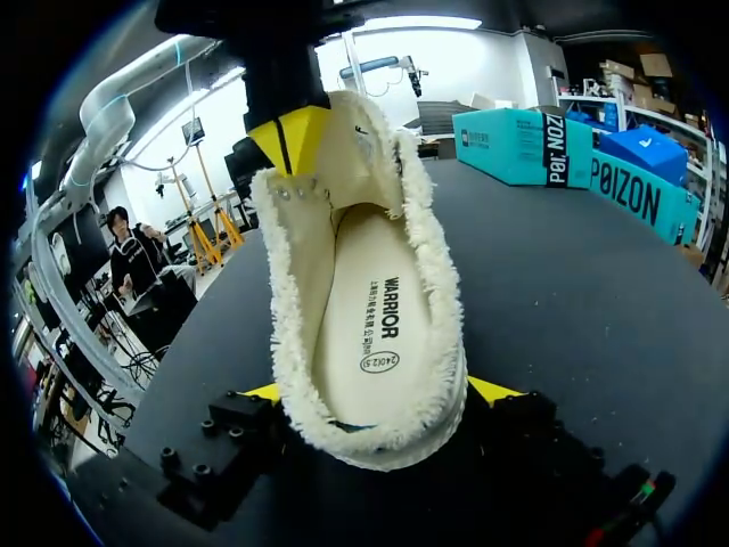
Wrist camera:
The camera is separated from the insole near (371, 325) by 0.105 m.
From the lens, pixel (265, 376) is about 0.134 m away.
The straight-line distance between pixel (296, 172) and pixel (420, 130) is 2.947 m.
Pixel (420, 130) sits 2.355 m from the camera.
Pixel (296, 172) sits 0.111 m from the camera.
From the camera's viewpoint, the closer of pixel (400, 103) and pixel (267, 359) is pixel (267, 359).
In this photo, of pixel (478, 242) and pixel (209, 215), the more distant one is pixel (209, 215).
